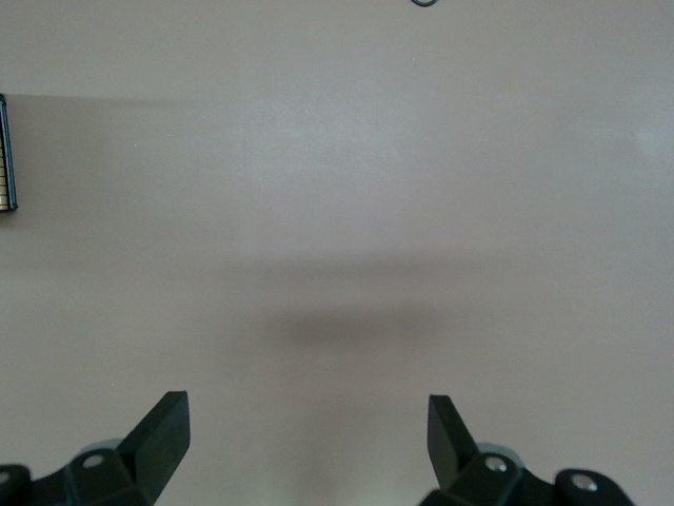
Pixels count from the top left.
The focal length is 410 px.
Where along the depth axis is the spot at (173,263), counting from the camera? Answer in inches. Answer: The range from the camera to the spot at (173,263) is 23.2 inches.
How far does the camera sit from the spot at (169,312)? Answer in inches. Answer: The depth of the spot at (169,312) is 23.6 inches.
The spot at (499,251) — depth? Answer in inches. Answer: The spot at (499,251) has a depth from the camera of 23.5 inches.
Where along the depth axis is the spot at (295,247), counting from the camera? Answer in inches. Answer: The spot at (295,247) lies at roughly 23.2 inches from the camera.
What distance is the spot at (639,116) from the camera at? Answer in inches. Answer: Looking through the camera, the spot at (639,116) is about 22.4 inches away.
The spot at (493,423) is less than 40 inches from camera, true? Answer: Yes
